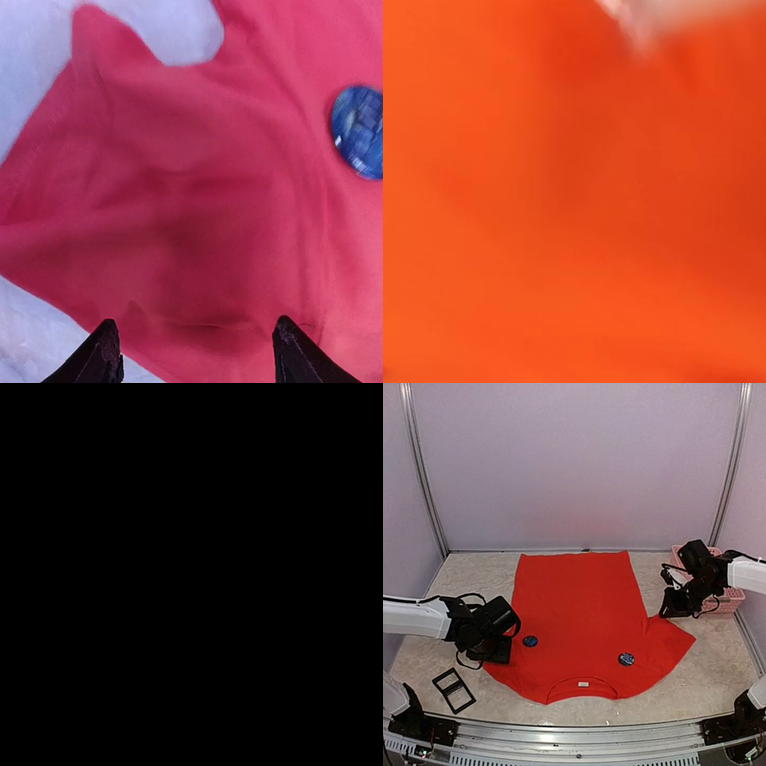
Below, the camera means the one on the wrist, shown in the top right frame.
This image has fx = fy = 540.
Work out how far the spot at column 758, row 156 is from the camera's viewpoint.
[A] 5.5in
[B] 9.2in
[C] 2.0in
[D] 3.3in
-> [A] 5.5in
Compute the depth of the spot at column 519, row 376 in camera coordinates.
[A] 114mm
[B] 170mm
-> [B] 170mm
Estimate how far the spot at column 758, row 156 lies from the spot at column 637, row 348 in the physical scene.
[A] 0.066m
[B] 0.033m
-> [A] 0.066m
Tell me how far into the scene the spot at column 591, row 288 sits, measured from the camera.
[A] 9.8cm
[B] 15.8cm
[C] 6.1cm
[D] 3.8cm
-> [B] 15.8cm
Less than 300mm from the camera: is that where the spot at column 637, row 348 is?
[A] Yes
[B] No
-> [A] Yes
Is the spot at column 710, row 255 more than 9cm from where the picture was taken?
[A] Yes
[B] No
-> [A] Yes
